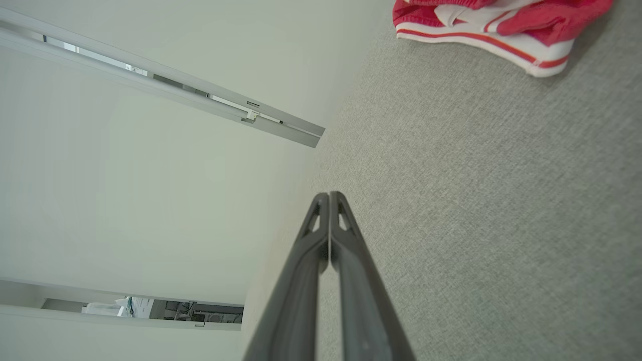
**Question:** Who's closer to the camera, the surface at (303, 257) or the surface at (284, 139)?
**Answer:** The surface at (303, 257)

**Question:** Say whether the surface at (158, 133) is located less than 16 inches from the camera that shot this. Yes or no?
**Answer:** No

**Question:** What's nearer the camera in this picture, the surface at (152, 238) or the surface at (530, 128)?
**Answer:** The surface at (530, 128)

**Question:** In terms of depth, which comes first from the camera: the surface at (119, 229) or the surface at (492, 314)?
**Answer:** The surface at (492, 314)

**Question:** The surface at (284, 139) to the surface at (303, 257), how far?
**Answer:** Around 28.9 inches

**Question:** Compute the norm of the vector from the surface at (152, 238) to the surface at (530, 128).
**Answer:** Around 44.6 inches

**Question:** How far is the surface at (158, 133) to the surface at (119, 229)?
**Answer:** Around 17.8 inches

